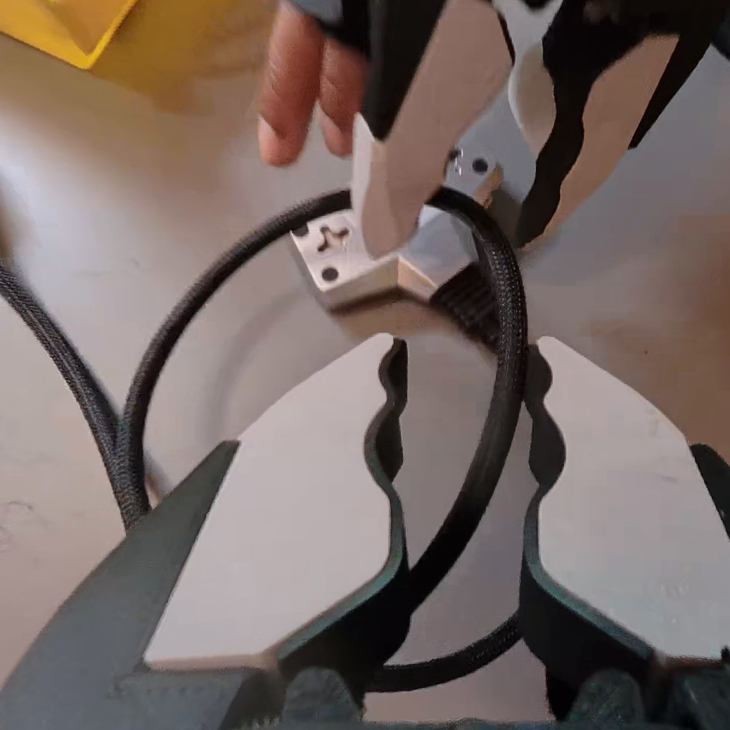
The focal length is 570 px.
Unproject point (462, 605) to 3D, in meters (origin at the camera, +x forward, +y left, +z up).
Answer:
(0.224, -0.042, -0.099)

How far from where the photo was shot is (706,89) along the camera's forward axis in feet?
0.895

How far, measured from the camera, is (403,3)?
0.418ft

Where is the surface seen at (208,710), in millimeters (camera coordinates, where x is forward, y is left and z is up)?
(61, 15, -35)

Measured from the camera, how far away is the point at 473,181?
24.6cm

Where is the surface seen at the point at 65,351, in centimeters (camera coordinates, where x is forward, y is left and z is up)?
(25.1, 11.3, 0.4)

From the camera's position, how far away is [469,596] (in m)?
0.225

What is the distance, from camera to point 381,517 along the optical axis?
0.263 ft

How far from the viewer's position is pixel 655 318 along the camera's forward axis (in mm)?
247

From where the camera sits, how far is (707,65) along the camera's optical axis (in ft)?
0.905

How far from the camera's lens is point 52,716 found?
0.063 m

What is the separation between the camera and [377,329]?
0.829ft
